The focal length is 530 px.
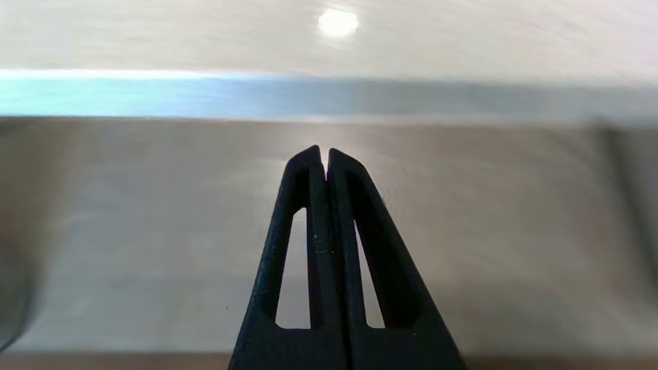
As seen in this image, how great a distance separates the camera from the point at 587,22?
12.14 inches

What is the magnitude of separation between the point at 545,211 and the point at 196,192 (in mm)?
737

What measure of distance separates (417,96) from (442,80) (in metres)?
0.02

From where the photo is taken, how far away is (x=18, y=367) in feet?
3.12

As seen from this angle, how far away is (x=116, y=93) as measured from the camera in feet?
0.92

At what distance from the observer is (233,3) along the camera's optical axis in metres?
0.29

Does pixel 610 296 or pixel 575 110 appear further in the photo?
pixel 610 296

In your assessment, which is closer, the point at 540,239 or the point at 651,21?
the point at 651,21

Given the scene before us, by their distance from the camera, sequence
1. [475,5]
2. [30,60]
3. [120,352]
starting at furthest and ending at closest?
[120,352]
[475,5]
[30,60]

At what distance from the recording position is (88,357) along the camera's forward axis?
975 millimetres

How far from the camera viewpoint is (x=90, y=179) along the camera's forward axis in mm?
1124

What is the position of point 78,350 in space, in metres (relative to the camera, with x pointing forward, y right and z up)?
(0.979, -0.496, -0.327)

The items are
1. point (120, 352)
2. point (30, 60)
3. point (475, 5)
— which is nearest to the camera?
point (30, 60)

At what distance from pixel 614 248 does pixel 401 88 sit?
3.192 ft

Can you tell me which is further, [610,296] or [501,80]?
[610,296]

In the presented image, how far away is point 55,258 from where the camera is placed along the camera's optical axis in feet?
3.41

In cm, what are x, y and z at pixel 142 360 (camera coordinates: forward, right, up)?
(98.0, -36.6, -34.3)

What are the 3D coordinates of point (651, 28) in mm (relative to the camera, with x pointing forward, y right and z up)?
(310, 180, 88)

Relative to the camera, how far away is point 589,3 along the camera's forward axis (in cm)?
31.4

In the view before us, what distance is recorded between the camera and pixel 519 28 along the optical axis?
30.2 cm

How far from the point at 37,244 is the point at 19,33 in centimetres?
91.8

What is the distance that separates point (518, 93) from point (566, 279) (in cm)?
86.9
